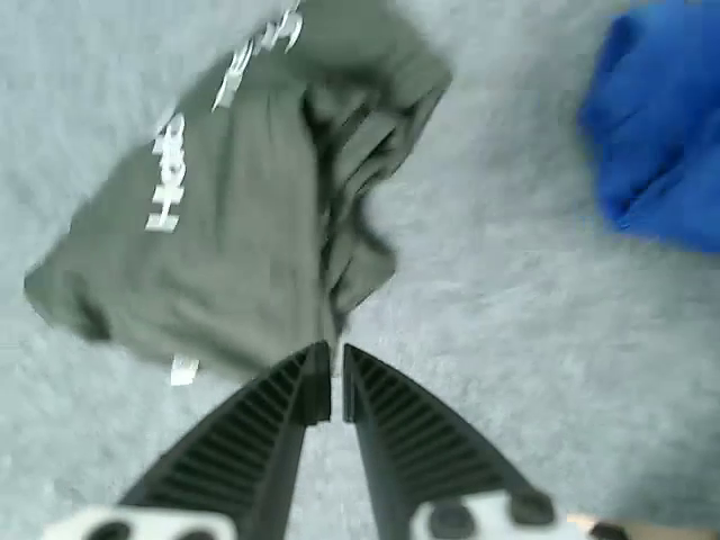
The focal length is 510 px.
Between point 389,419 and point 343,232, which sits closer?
point 389,419

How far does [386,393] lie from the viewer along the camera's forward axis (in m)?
0.112

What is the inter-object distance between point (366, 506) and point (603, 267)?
0.590 feet

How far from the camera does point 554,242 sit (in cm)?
24.6

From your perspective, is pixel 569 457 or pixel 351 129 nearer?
pixel 351 129

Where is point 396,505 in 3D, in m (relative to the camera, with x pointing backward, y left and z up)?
(-0.083, -0.006, -0.038)

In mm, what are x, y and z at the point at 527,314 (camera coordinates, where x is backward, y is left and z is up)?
(-253, -84, -22)

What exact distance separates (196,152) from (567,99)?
17.2 cm

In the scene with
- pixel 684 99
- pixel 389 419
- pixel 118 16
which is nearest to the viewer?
pixel 389 419

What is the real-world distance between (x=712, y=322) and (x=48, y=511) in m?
0.407

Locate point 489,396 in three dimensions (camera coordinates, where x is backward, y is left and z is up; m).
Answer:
(-0.262, -0.068, -0.065)

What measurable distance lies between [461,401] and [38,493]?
0.288m

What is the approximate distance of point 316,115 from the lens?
212 mm

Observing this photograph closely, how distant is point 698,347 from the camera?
0.776 feet

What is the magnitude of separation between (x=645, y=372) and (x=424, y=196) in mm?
135

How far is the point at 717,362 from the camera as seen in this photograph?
0.235 metres

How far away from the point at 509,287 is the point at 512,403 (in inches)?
2.35

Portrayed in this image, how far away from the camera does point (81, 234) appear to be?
0.251 metres

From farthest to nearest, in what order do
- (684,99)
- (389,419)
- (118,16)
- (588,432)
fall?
(118,16) → (588,432) → (684,99) → (389,419)

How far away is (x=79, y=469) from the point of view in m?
0.328

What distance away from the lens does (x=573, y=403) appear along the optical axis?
0.827 feet

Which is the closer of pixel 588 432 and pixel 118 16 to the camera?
pixel 588 432

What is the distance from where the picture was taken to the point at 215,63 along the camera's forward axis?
0.900 feet
